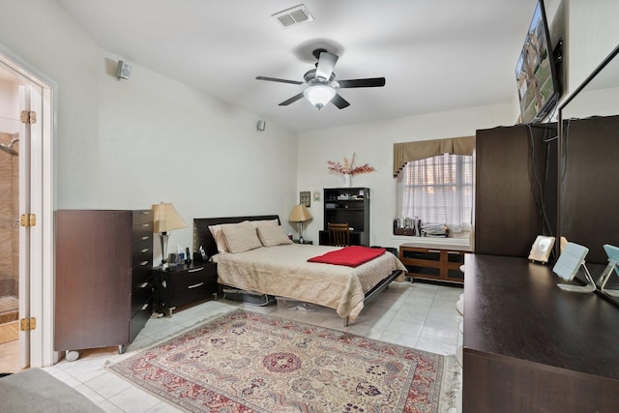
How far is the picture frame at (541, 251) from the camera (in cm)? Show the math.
Opposite edges: (546, 235), (537, 261)
True size ≈ 16.3 cm
Apparent size = √((546 - 537)² + (261 - 235)²) = 28 px
Focal length ≈ 280 px
Distance = focal length · true size / apparent size = 280 · 16.3 / 28 = 163.0 cm
